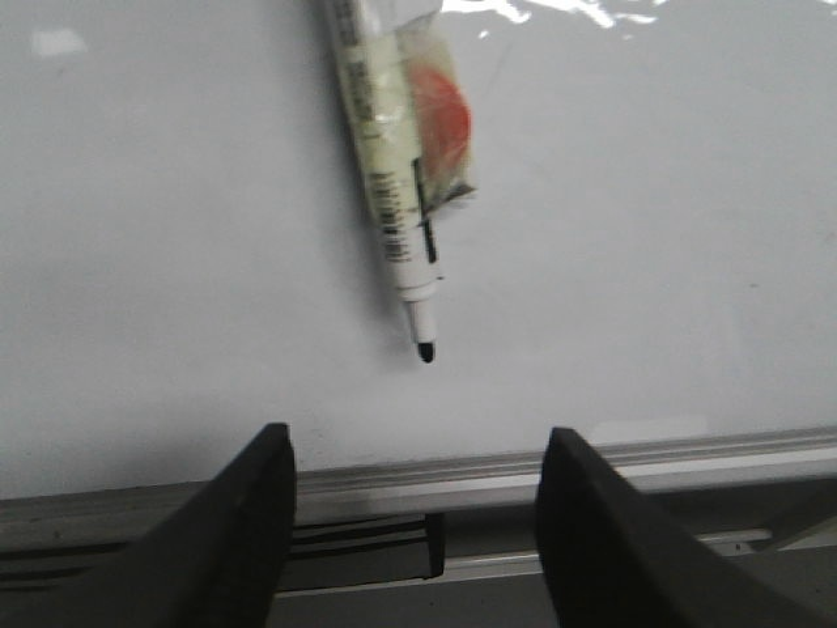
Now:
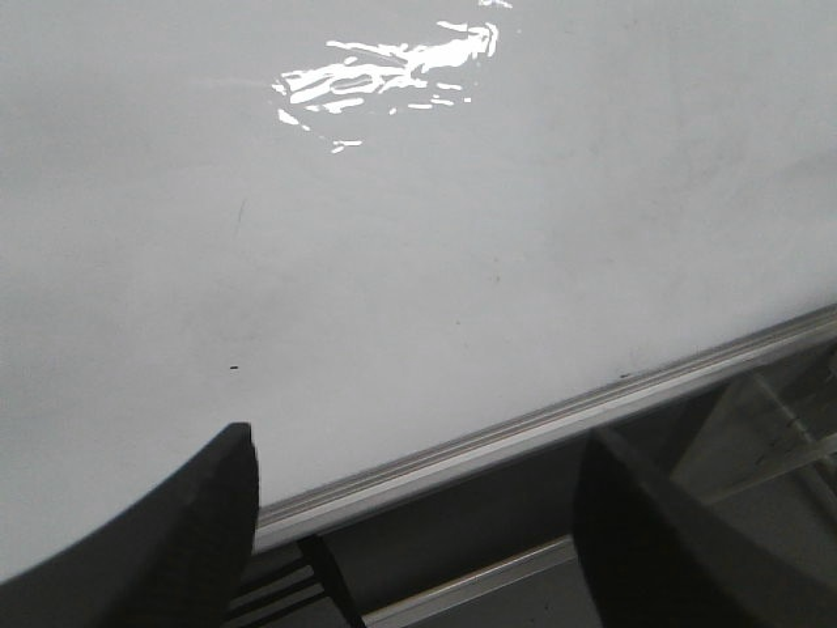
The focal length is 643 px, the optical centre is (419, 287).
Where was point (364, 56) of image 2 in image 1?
out of view
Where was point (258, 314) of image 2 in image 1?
[436, 217]
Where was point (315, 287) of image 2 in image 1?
[520, 195]
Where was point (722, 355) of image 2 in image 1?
out of view
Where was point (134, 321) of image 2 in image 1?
[277, 192]
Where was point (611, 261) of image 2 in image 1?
out of view
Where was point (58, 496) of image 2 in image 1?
[145, 395]
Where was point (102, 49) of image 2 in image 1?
out of view
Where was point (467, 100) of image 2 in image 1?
out of view
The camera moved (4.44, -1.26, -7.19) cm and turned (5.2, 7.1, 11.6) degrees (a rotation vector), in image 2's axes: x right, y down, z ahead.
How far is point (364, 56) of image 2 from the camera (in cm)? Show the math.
Match in image 1: out of view, so can't triangulate
Depth by eye ≈ 24.3 cm
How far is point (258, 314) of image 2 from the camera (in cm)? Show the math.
Match in image 1: (436, 217)
Lens distortion: small
Without the rotation = (436, 217) rotated by (-5.2, -7.1, -11.6) degrees = (348, 281)
Shift in x = 348 − 258 = 90 px
Pixels from centre = 348 − 419 = -71 px
Depth = (focal length × move right − pixels from centre × move ahead) / shift = (643 × 4.44 − (-71) × (-7.19)) / 90 = (2854.92 − 510.49) / 90 = 2344.43 / 90 = 26.0 cm
